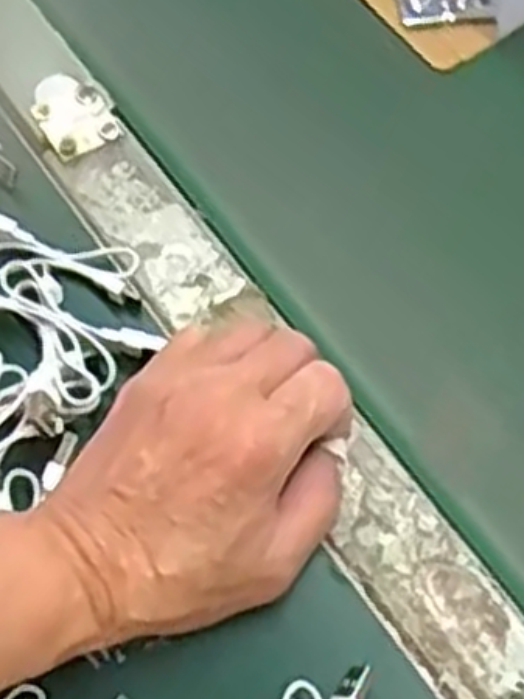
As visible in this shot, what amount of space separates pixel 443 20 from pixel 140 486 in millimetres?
278

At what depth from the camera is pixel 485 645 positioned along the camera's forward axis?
0.401 m

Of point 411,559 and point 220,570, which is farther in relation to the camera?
point 411,559

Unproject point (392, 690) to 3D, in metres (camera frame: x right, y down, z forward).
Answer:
(0.045, 0.117, 0.393)

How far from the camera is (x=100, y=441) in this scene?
39.8 centimetres

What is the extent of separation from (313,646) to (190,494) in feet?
0.242

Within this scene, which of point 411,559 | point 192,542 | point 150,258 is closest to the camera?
point 192,542

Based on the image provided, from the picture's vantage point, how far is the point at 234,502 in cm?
37.0

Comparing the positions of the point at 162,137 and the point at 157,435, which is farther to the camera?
the point at 162,137

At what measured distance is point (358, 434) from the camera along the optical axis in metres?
0.430

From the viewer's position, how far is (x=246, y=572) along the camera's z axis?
1.233 ft

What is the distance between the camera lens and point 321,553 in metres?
0.407

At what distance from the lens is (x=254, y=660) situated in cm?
39.5

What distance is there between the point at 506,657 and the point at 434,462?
7.5 centimetres

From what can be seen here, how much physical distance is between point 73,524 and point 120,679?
6.0 cm

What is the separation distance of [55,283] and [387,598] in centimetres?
17.6

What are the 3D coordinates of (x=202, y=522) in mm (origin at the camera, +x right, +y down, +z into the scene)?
(-19, 56, 369)

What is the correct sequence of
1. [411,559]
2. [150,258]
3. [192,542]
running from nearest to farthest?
[192,542]
[411,559]
[150,258]

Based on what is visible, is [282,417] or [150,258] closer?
[282,417]

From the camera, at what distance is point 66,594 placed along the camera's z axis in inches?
13.91

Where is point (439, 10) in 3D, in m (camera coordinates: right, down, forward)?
(0.085, -0.163, 0.520)

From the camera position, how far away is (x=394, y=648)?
15.65 inches
